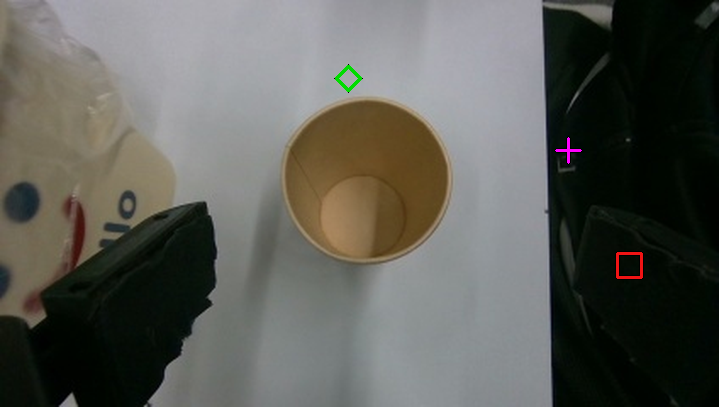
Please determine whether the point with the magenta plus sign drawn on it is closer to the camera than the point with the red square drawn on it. No.
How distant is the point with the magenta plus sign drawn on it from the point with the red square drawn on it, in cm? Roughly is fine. 22 cm.
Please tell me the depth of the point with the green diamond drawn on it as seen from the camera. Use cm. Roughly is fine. 26 cm.
